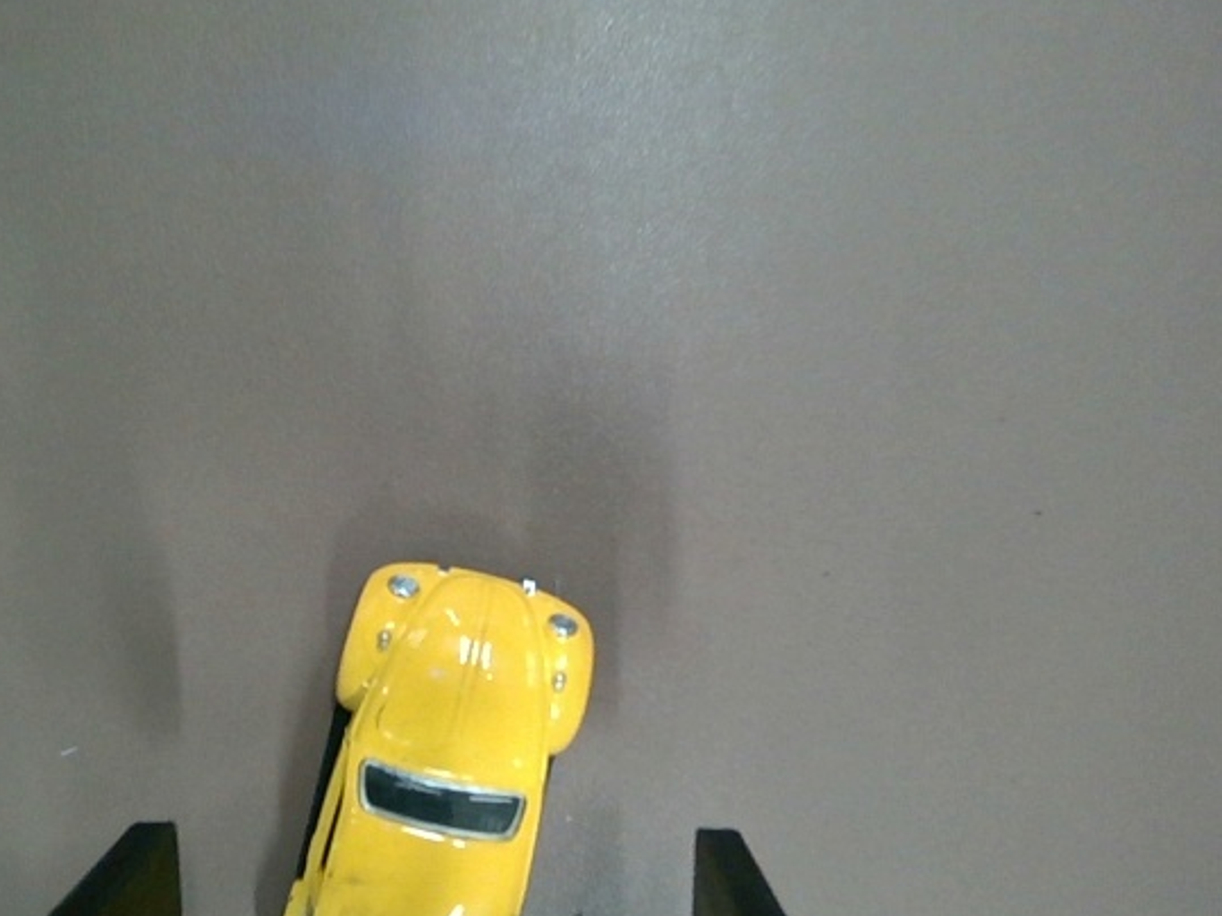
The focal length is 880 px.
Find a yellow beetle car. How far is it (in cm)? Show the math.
Pixel: (463, 681)
Edges: (317, 802), (531, 855)
Size in the image = sqrt((531 - 317)**2 + (855 - 802)**2) = 220 px
Actual size ~ 3.9 cm
Depth = focal length * actual size / size in the image = 880 * 3.9 / 220 = 15.6 cm
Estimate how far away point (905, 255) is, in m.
0.183
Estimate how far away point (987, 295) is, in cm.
18.5
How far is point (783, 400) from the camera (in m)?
0.184
